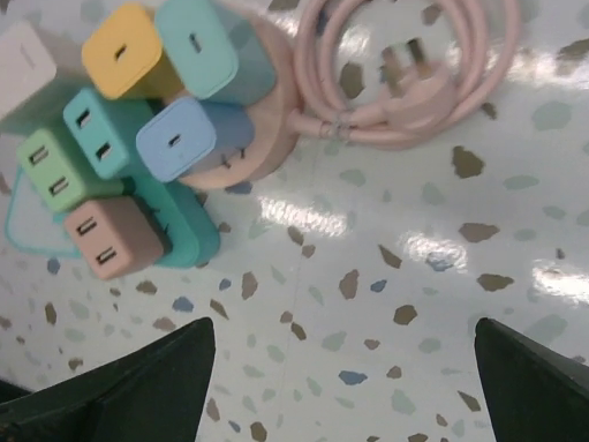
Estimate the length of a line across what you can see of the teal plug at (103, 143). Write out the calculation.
True size ≈ 3.7 cm
Endpoints: (98, 176), (110, 100)
Apparent size = √((110 - 98)² + (176 - 100)²) = 77 px
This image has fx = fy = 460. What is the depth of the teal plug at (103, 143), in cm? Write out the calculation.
Distance from the camera = focal length · true size / apparent size = 460 · 3.7 / 77 = 22.1 cm
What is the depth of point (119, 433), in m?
0.09
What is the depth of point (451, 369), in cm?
28.4
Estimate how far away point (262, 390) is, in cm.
33.3
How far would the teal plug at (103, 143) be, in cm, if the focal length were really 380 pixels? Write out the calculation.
Distance from the camera = focal length · true size / apparent size = 380 · 3.7 / 77 = 18.3 cm
